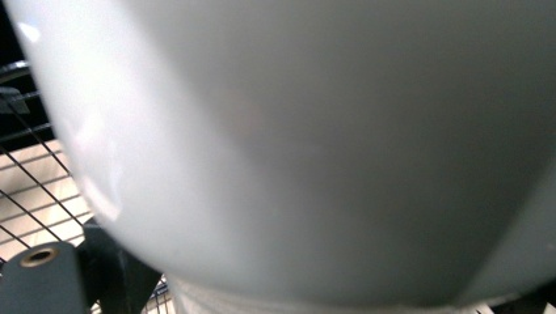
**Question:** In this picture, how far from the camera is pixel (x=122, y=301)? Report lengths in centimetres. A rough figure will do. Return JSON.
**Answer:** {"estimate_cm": 6}

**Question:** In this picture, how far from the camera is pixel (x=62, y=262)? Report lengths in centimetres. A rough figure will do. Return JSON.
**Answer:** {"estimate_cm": 6}

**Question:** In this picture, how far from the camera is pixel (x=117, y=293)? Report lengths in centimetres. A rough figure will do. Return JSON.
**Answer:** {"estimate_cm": 6}

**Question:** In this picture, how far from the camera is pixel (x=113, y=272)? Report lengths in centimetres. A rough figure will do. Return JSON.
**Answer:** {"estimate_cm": 6}

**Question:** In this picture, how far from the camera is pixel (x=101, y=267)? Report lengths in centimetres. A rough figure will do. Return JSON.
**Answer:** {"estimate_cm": 6}

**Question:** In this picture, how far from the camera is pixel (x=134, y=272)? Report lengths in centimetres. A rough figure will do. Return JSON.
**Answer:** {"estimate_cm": 7}

